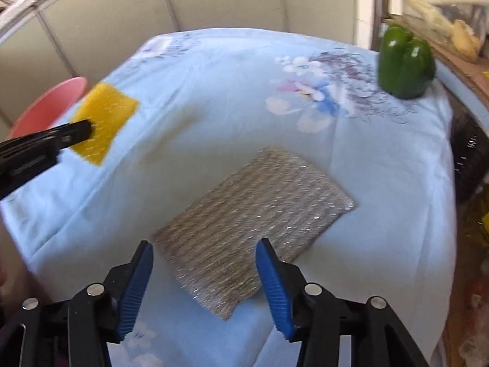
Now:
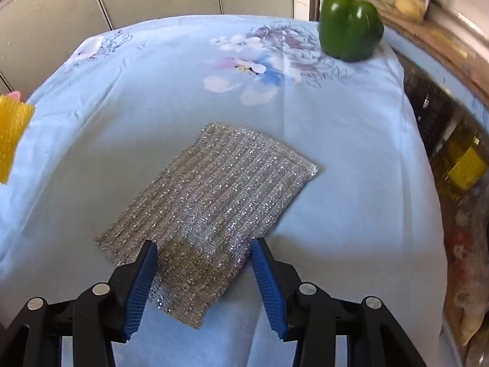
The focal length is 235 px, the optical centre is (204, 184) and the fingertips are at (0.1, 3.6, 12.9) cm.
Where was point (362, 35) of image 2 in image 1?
[415, 75]
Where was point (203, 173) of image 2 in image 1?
[255, 193]
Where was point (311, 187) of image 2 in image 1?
[344, 219]
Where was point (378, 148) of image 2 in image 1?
[412, 192]
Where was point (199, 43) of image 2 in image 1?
[264, 61]
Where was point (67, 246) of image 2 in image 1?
[124, 233]
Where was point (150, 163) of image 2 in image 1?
[209, 174]
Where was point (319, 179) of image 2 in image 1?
[353, 214]
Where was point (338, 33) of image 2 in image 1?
[394, 69]
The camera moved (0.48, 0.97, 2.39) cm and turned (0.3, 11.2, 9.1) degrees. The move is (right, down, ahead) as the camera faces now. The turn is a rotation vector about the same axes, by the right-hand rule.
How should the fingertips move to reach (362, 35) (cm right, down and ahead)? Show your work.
Match in image 1: (415, 75)
Lens distortion: too large to triangulate
Depth by eye ≈ 16.5 cm
Right of the camera ≈ 16.4 cm
Down from the camera ≈ -15.3 cm
Offset = (right, down, depth) - fingertips = (16.4, -15.3, 16.5) - (0.1, 3.6, 12.9) = (16.3, -18.9, 3.6) cm
If I closed now, would that point be between the fingertips? no
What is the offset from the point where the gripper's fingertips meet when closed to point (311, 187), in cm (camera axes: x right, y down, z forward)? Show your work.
Match in image 1: (344, 219)
Lens distortion: too large to triangulate
Depth by eye ≈ 14.0 cm
Right of the camera ≈ 6.9 cm
Down from the camera ≈ 0.2 cm
Offset = (right, down, depth) - fingertips = (6.9, 0.2, 14.0) - (0.1, 3.6, 12.9) = (6.8, -3.4, 1.1) cm
If I closed now, would that point be between the fingertips? no
